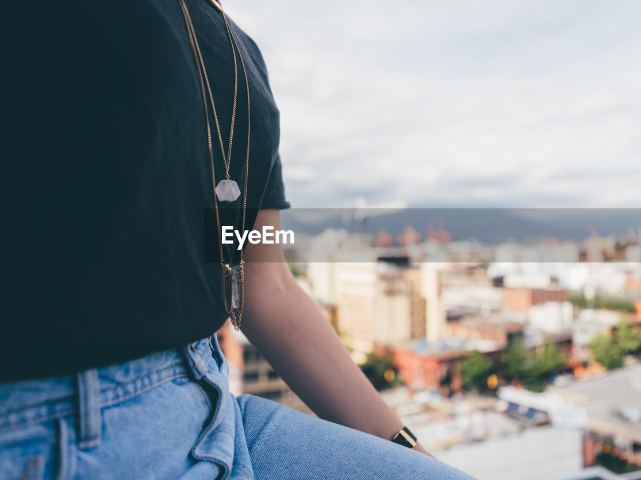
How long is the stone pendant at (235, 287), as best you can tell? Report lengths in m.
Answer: 0.043
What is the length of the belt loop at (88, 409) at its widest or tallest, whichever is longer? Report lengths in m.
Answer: 0.051
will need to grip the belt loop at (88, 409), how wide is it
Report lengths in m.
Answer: 0.014
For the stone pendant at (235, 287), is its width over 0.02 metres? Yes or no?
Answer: no
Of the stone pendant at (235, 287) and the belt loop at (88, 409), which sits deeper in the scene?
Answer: stone pendant
